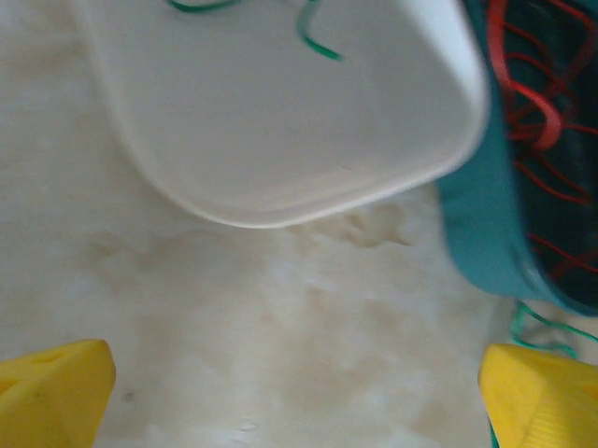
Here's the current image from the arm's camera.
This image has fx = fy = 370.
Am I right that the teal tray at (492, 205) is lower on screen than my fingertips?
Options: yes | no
no
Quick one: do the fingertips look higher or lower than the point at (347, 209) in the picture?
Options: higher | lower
lower
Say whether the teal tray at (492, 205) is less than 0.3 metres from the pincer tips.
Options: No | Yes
Yes
